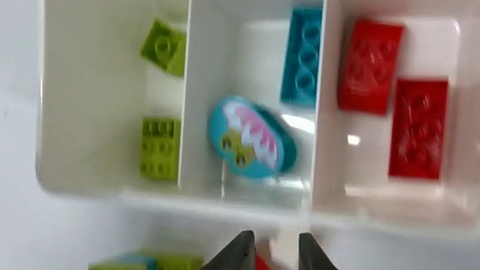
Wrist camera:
<question>From the camera's view, is the teal-blue brick near (304,53) to the left of my hand?
[A] Yes [B] No</question>
<answer>B</answer>
<question>which way does the wide white tray near (82,179) need to move to get to the teal-blue brick near (304,53)? left or right?
[A] left [B] right</question>
<answer>B</answer>
<question>The teal-blue brick near (304,53) is the goal: which vertical direction on screen gets the wide white tray near (82,179) there?
[A] up [B] down</question>
<answer>A</answer>
<question>Is 0.06m forward too far, in the sense that the gripper's fingertips would go past the wide white tray near (82,179)?
[A] No [B] Yes</question>
<answer>A</answer>
